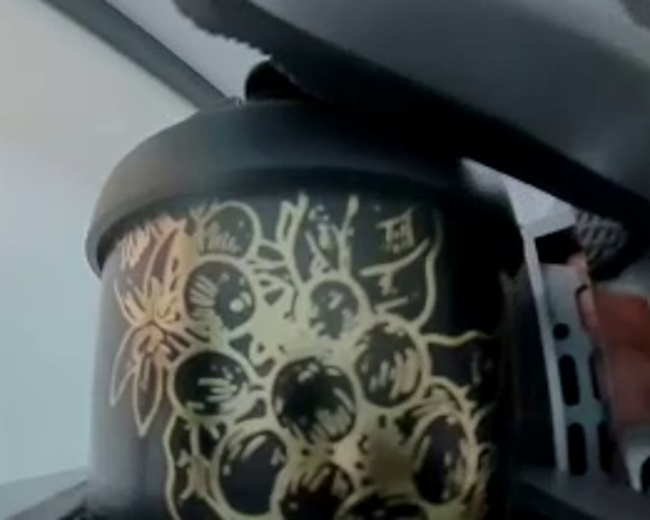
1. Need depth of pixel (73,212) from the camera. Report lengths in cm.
80.8 cm
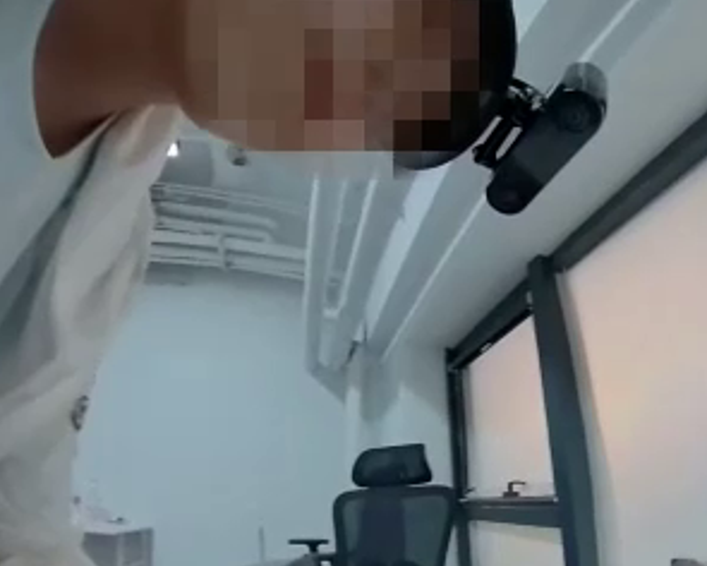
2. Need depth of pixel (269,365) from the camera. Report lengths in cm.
314.5 cm
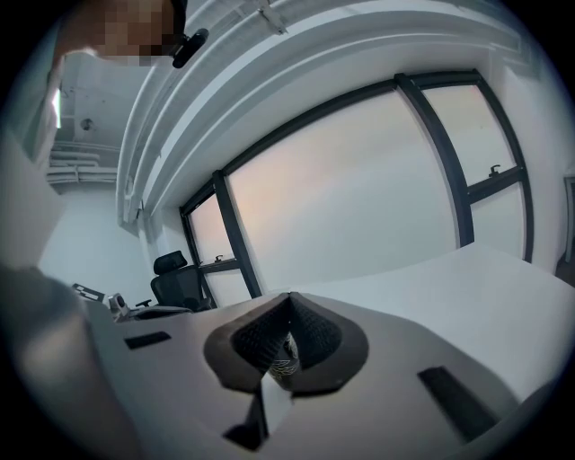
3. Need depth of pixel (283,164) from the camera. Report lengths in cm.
108.5 cm
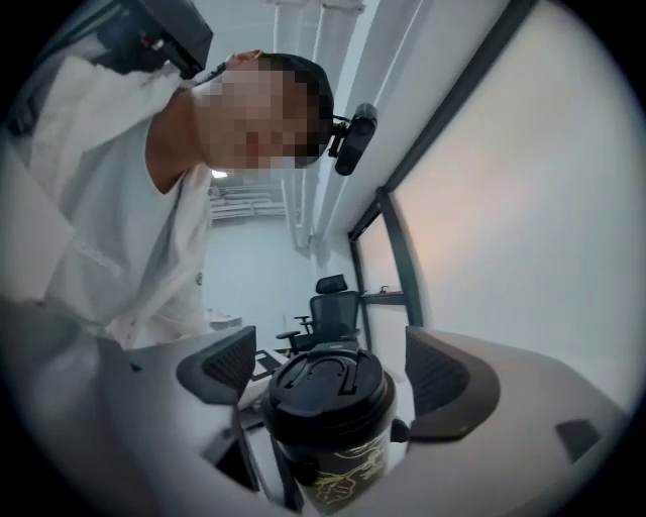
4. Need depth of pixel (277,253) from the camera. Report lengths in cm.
314.4 cm
